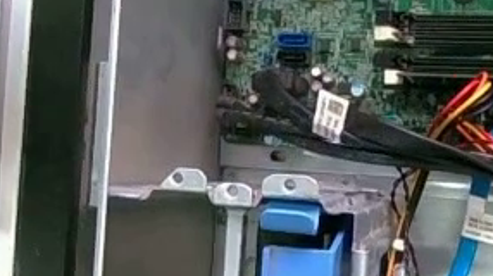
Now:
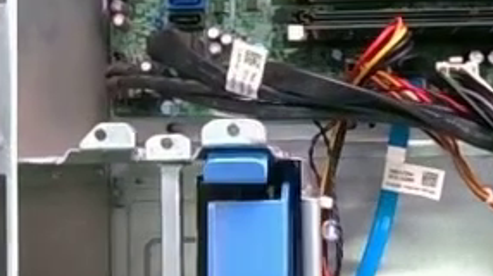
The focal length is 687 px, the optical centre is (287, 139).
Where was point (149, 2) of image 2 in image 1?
[261, 38]
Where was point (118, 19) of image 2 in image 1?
[231, 54]
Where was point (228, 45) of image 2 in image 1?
[326, 87]
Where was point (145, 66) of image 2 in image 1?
[252, 99]
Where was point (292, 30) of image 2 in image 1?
[388, 74]
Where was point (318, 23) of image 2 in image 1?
[414, 68]
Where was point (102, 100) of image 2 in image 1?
[212, 128]
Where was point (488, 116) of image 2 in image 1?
out of view
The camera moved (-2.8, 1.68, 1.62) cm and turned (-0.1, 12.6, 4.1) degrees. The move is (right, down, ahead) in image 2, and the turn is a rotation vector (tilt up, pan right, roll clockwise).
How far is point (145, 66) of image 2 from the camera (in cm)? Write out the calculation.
Match in image 1: (252, 99)
Lens distortion: small
Without the rotation = (252, 99) rotated by (0.1, -12.6, -4.1) degrees = (93, 105)
Shift in x = 93 - 145 = -52 px
Pixels from centre = 93 - 287 = -194 px
Depth = (focal length · move right - pixels from centre · move ahead) / shift = (687 · (-2.8) - (-194) · 1.62) / (-52) = (-1923.6 - (-314.28)) / (-52) = -1609.32 / (-52) = 30.9 cm
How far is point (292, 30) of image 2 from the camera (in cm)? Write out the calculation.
Match in image 1: (388, 74)
Lens distortion: small
Without the rotation = (388, 74) rotated by (0.1, -12.6, -4.1) degrees = (231, 72)
Shift in x = 231 - 292 = -61 px
Pixels from centre = 231 - 287 = -56 px
Depth = (focal length · move right - pixels from centre · move ahead) / shift = (687 · (-2.8) - (-56) · 1.62) / (-61) = (-1923.6 - (-90.72)) / (-61) = -1832.88 / (-61) = 30.0 cm
